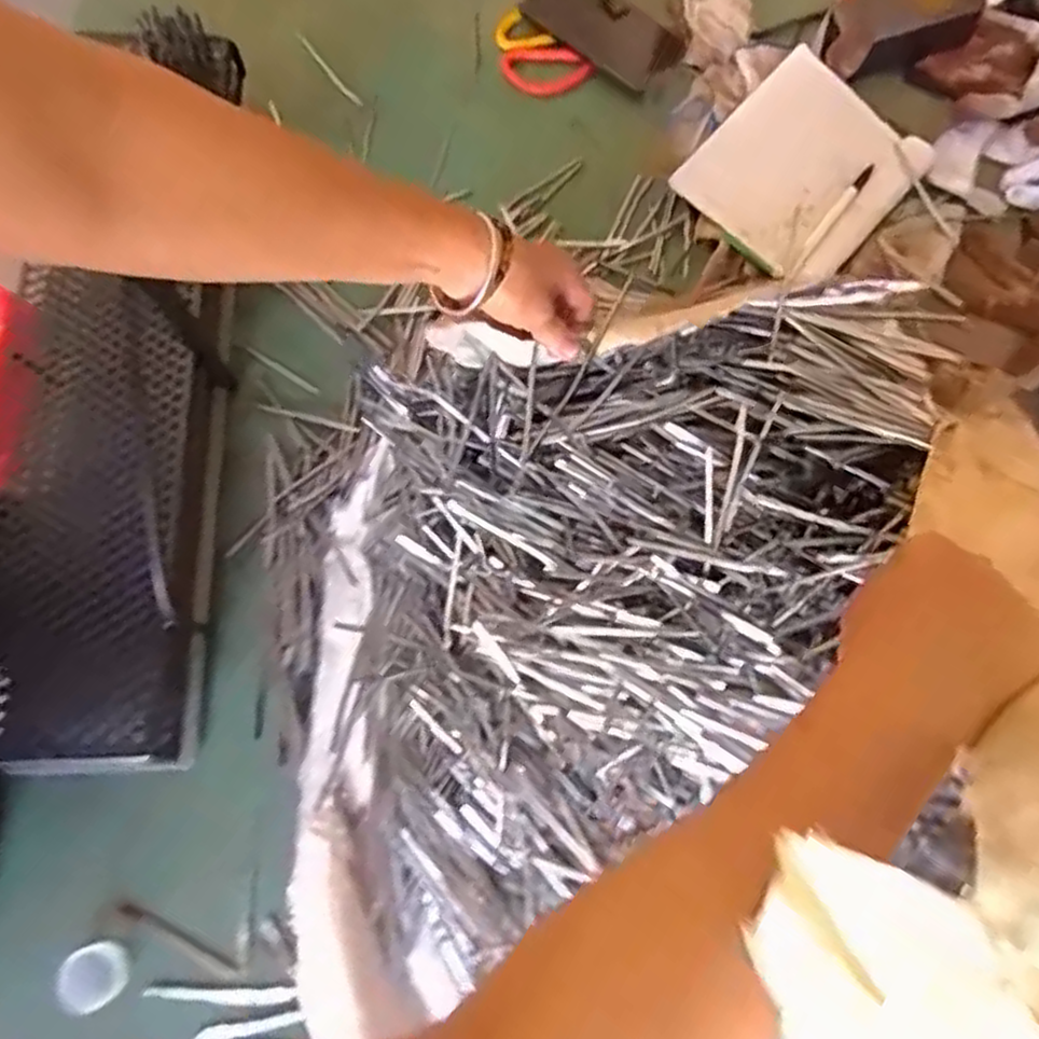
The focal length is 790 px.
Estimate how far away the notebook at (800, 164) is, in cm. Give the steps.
Endpoints: (859, 97), (732, 241)
Real size: about 17.8 cm
Apparent size = sqrt((859 - 732)^2 + (241 - 97)^2) = 192 px
Depth = focal length * real size / apparent size = 790 * 17.8 / 192 = 73.2 cm
